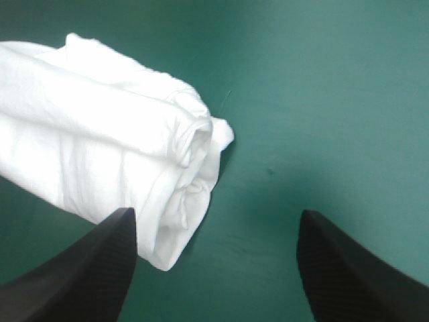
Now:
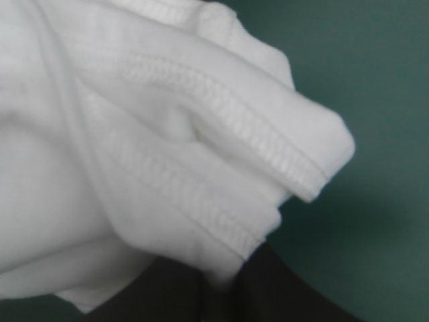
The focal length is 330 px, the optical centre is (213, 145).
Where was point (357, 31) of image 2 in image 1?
[127, 24]
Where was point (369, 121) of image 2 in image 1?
[141, 55]
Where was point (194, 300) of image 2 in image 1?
on the gripper
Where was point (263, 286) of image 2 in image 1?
on the gripper
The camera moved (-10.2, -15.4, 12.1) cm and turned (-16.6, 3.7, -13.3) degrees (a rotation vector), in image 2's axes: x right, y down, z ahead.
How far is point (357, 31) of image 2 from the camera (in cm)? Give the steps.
Same point in image 1: (127, 24)
Lens distortion: small
Corrected for the turn = (127, 24) rotated by (16.6, -3.7, 13.3) degrees = (135, -129)
Shift in x = 135 - 357 = -222 px
Pixels from centre = 135 - 213 = -78 px
Depth = (focal length * move right - pixels from centre * move ahead) / shift = (330 * (-10.2) - (-78) * 12.1) / (-222) = (-3366 - (-943.8)) / (-222) = -2422.2 / (-222) = 10.9 cm
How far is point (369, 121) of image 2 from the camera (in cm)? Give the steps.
Same point in image 1: (141, 55)
Lens distortion: small
Corrected for the turn = (141, 55) rotated by (16.6, -3.7, 13.3) degrees = (145, -82)
Shift in x = 145 - 369 = -224 px
Pixels from centre = 145 - 213 = -68 px
Depth = (focal length * move right - pixels from centre * move ahead) / shift = (330 * (-10.2) - (-68) * 12.1) / (-224) = (-3366 - (-822.8)) / (-224) = -2543.2 / (-224) = 11.4 cm
